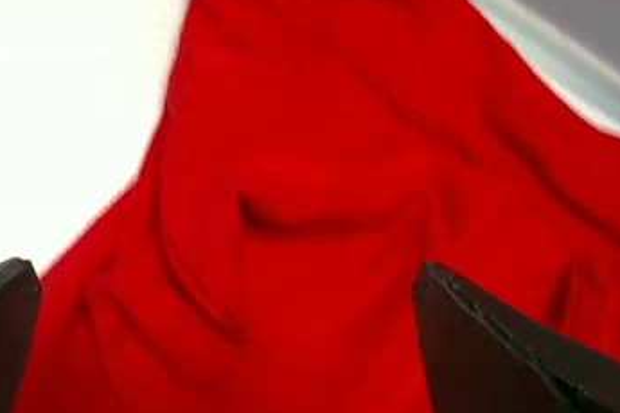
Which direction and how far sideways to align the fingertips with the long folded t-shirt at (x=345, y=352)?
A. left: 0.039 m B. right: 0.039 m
B

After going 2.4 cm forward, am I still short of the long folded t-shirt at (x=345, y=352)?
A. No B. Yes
B

